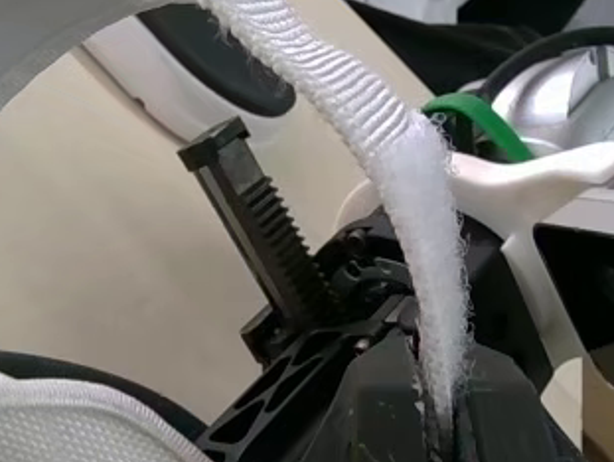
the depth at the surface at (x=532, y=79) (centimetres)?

roughly 19.8 centimetres

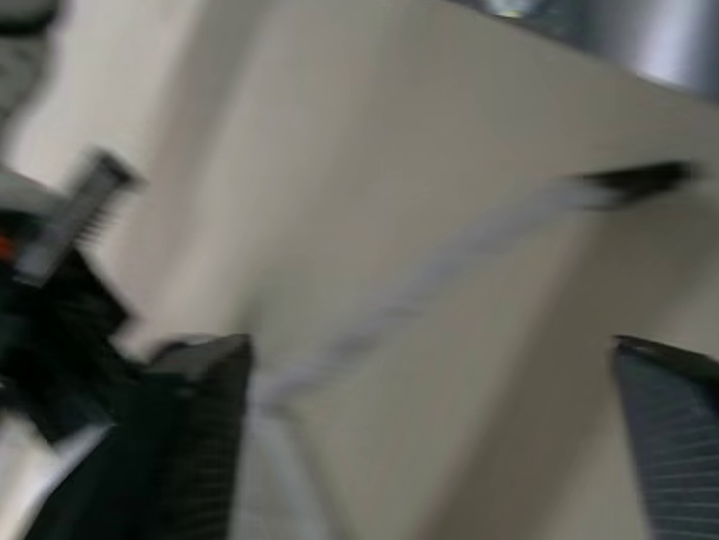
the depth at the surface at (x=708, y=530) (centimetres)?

roughly 7.1 centimetres

